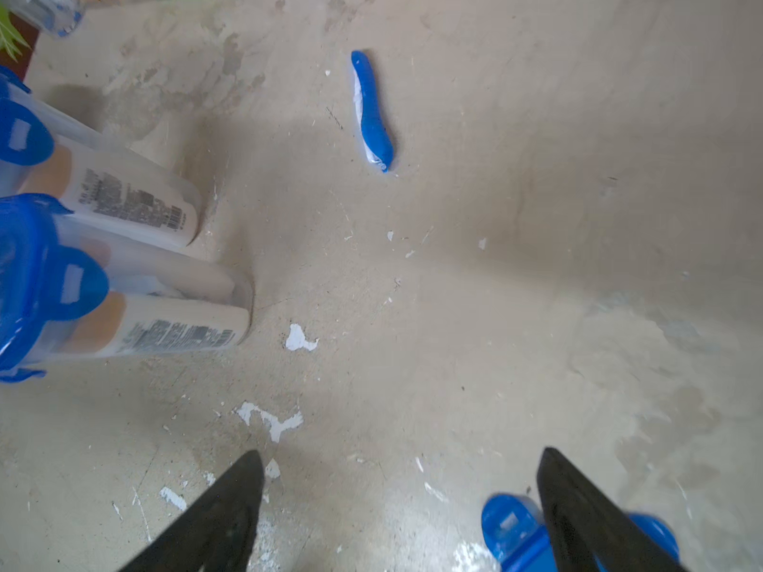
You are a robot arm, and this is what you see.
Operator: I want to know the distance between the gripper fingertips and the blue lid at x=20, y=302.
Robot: 183 millimetres
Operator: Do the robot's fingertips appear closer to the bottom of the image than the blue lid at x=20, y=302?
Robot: yes
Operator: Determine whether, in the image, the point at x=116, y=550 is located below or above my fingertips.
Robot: below
